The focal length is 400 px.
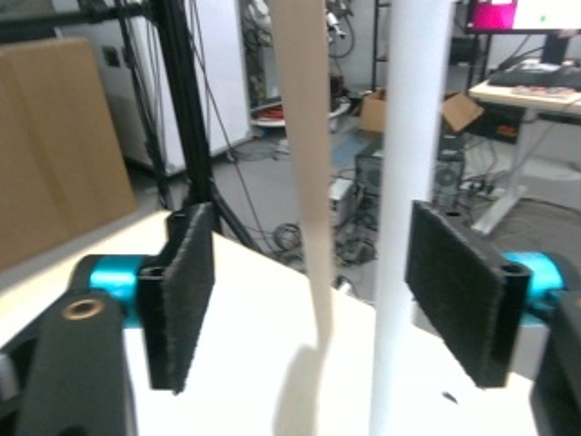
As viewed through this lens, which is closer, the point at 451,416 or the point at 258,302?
the point at 451,416

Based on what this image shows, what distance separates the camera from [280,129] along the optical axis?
318.2cm

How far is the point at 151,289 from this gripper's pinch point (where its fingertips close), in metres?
0.05

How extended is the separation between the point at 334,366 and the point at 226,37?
2361 millimetres

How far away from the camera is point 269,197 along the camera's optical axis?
2.25 m

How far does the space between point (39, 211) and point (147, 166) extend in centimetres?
73.2

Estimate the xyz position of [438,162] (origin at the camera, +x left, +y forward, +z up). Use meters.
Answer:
(-0.613, 1.671, 0.230)

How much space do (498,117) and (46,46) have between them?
259.8 cm

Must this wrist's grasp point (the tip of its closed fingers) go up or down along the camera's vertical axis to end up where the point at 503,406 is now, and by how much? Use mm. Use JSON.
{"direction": "down", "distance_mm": 183}

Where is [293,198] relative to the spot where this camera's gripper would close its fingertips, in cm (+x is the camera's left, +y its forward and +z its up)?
(-1.0, 210.2, 11.3)

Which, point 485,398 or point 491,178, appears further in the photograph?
point 491,178

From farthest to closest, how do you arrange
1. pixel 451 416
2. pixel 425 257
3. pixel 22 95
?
pixel 22 95 > pixel 451 416 > pixel 425 257

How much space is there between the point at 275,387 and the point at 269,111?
112.07 inches

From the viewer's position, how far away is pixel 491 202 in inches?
76.82

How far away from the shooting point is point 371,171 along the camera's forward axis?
67.80 inches

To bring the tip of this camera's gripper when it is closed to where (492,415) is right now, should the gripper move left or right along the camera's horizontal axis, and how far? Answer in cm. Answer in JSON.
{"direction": "right", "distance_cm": 19.7}

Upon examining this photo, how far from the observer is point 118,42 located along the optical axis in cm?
204.6

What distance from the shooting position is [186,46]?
1.41 meters

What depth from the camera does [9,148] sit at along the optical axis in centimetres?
165.8

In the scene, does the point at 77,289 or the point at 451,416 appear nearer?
the point at 77,289

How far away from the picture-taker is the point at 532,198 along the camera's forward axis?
201.9cm

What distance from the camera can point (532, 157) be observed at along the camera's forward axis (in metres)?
2.43

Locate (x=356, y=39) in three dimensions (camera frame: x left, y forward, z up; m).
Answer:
(-0.565, 3.401, 1.533)

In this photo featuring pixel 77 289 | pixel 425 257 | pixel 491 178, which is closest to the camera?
pixel 77 289

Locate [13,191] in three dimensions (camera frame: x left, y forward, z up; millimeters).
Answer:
(1263, 1727, 120)

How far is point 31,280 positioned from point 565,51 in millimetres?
1795

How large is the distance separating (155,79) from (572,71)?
4.885 feet
